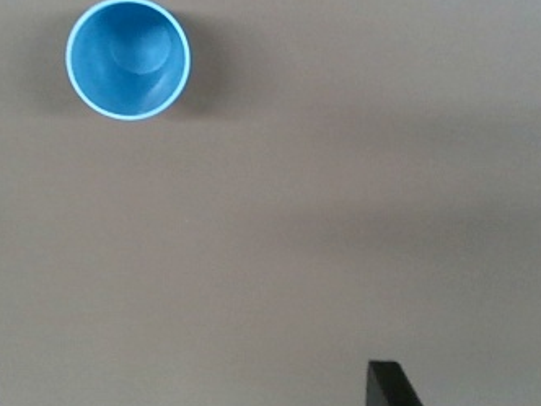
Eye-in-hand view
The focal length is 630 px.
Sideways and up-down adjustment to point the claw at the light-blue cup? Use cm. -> Move 6.5 cm left and 8.7 cm up.
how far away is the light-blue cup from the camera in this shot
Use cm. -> About 50.5 cm from the camera.
